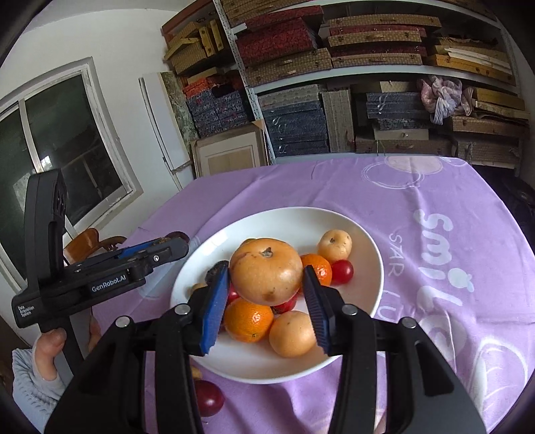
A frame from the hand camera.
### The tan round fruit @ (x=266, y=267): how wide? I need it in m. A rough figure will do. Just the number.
0.04

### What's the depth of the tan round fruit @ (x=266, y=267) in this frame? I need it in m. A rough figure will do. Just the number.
0.11

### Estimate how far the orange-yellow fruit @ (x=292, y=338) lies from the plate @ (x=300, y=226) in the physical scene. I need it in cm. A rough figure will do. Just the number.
18

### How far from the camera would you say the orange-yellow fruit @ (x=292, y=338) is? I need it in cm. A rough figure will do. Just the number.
16

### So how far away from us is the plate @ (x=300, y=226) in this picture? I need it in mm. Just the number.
311

